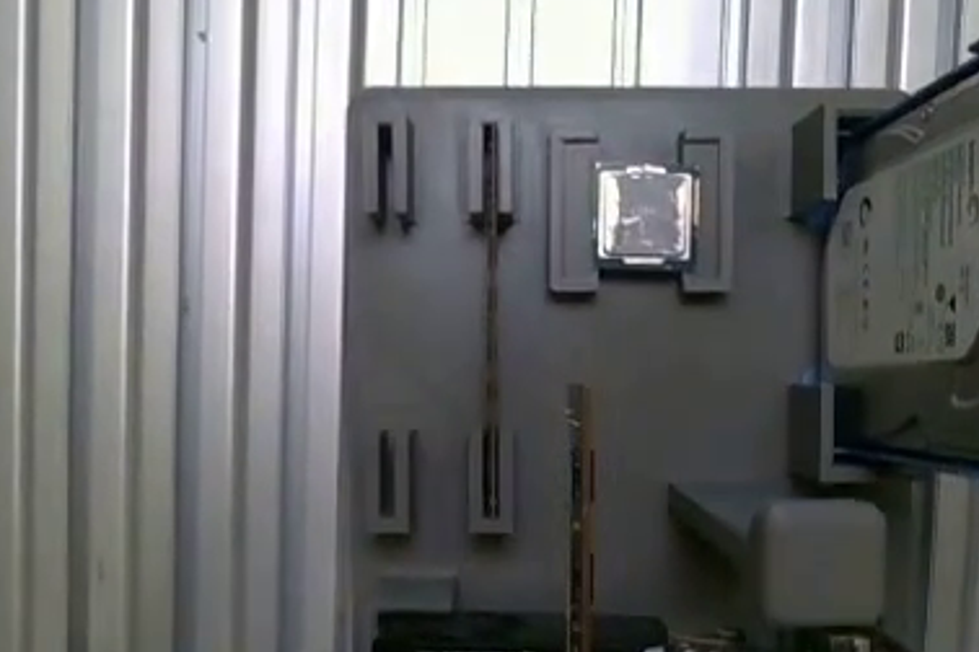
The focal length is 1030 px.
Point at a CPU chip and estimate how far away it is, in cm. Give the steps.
Position in the image: (646, 218)
Endpoints: (644, 269), (649, 163)
Apparent size = √((649 - 644)² + (269 - 163)²) = 106 px
Real size ≈ 3.6 cm
Depth = focal length · real size / apparent size = 1030 · 3.6 / 106 = 35.0 cm
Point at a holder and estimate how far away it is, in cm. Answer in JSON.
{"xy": [451, 366], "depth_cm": 36.7}
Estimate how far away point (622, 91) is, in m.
0.362
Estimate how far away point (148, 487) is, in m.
0.376
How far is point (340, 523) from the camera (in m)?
0.378
